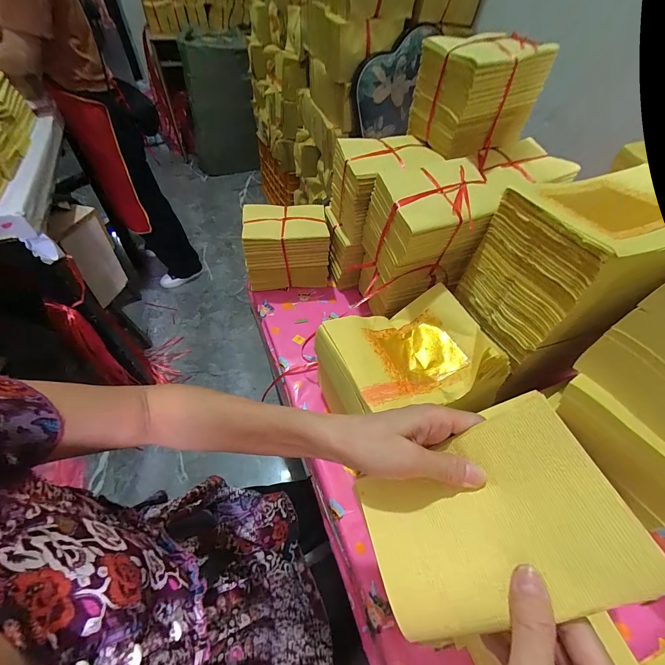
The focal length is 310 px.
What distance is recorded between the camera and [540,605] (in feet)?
0.595

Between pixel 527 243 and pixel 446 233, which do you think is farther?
pixel 446 233

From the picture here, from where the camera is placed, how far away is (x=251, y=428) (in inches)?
11.22

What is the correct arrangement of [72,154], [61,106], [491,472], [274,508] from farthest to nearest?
[72,154] > [61,106] > [274,508] > [491,472]

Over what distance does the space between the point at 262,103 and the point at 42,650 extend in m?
2.394

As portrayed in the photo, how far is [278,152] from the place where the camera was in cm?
184.4

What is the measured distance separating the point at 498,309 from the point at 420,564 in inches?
13.96

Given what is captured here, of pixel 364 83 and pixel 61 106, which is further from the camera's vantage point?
pixel 61 106

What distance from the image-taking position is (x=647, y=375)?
12.22 inches

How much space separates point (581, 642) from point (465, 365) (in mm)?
287

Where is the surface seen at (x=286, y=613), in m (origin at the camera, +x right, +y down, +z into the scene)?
(-0.069, 0.421, 0.471)

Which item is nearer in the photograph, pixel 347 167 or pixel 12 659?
pixel 12 659

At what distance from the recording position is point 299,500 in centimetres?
63.0

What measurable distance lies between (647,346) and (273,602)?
0.584m

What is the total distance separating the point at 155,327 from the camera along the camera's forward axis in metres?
1.512

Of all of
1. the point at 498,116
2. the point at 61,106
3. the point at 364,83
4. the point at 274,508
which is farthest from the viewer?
the point at 61,106

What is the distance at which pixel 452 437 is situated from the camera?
0.832 ft

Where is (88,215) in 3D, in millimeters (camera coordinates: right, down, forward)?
(-811, -388, 1046)

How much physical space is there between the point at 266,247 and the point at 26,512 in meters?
0.480

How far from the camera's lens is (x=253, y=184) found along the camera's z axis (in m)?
2.331

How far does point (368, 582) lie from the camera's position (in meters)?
0.376

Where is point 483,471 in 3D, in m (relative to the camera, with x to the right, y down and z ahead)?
(0.112, 0.103, 0.232)

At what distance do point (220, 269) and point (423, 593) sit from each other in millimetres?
1803
